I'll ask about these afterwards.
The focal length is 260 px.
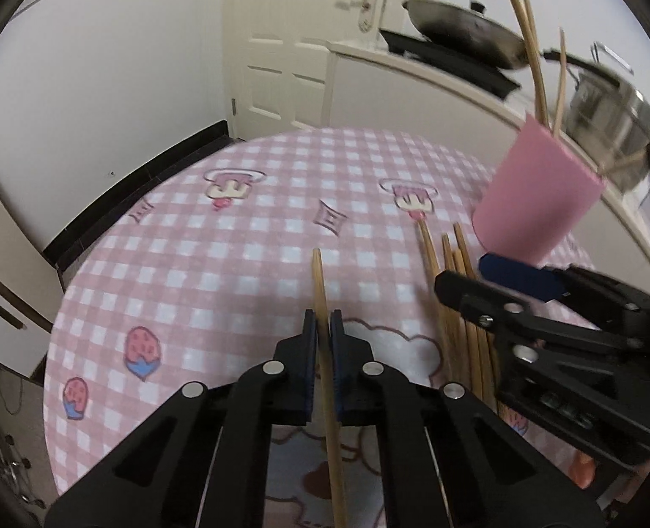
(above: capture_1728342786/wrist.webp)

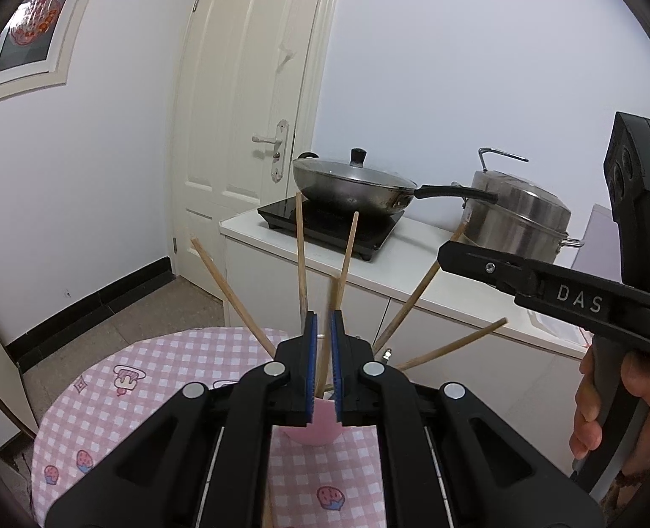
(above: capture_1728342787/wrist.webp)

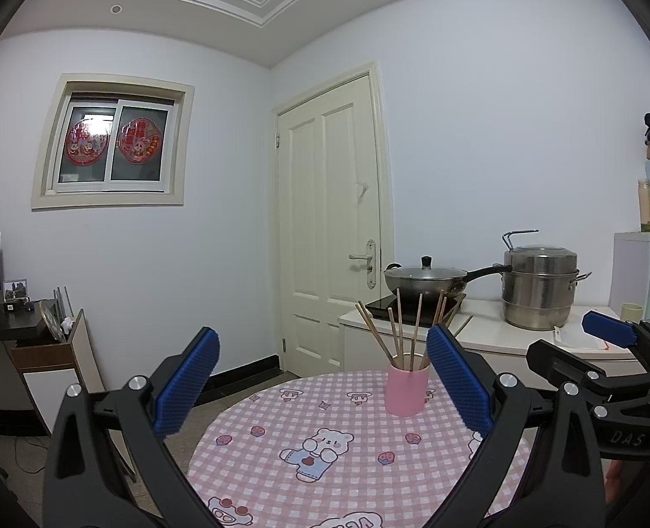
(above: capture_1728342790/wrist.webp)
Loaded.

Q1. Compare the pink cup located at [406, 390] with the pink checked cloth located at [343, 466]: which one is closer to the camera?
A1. The pink checked cloth.

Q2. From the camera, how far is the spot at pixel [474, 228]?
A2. 981 mm.

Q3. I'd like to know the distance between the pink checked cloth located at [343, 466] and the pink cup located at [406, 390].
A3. 180 mm.

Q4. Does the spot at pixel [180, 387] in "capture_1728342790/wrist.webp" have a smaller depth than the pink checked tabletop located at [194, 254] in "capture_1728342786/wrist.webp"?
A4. Yes.

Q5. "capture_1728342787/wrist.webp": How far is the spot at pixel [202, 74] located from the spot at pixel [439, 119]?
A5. 1139 mm.

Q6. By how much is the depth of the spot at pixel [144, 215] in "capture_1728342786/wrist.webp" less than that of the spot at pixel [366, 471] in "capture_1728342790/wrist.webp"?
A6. 128 mm.

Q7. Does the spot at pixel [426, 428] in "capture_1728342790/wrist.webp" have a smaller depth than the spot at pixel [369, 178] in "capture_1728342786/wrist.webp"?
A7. No.

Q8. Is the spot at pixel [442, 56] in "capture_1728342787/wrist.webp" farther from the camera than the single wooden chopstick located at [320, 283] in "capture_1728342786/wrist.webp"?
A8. Yes.

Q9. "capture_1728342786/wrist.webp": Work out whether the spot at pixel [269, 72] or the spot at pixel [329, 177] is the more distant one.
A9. The spot at pixel [269, 72].

